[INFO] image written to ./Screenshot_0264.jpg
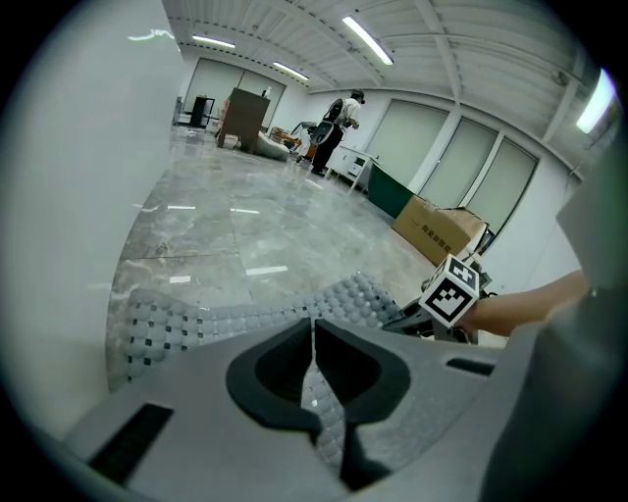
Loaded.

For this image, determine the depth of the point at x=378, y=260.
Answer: 0.74 m
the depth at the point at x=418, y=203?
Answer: 1.33 m
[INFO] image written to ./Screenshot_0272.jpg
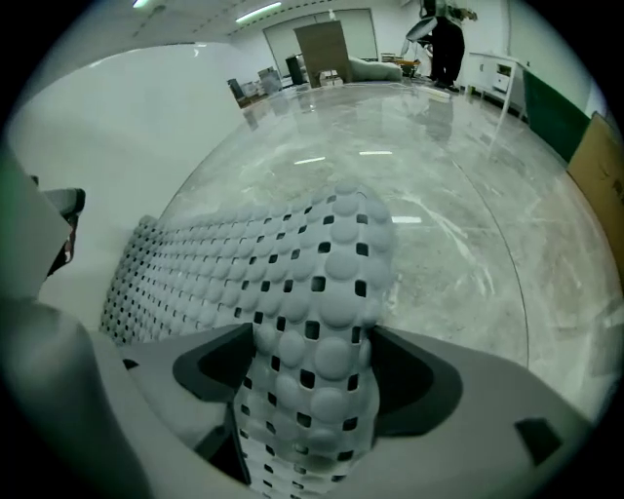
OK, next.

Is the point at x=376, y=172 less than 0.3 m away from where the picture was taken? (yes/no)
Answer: yes
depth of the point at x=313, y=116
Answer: 0.38 m
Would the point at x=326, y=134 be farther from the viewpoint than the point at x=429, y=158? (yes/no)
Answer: yes
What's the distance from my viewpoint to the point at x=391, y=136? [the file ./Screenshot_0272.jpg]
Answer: 0.22 m
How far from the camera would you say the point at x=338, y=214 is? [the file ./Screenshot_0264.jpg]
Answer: 1.04 m
